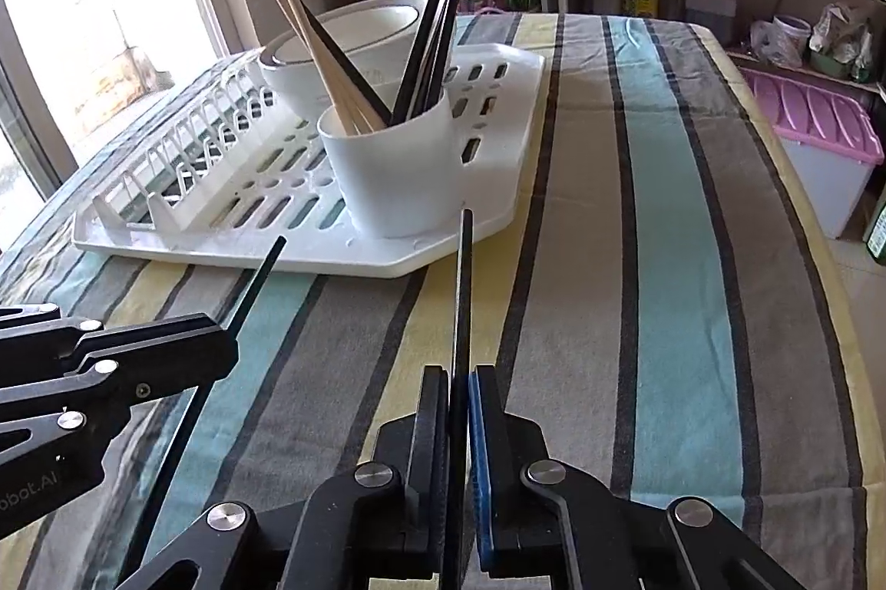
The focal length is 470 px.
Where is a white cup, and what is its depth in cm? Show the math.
Pixel: (398, 178)
Endpoints: (335, 177), (459, 156)
Size in the image = √((459 - 335)² + (177 - 156)²) = 126 px
Real size ≈ 6.2 cm
Depth = focal length · real size / size in the image = 470 · 6.2 / 126 = 23.1 cm
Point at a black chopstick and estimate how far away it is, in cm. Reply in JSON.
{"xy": [330, 43], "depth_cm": 23.6}
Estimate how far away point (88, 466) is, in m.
0.078
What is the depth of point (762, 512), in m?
0.125
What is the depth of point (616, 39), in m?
0.430
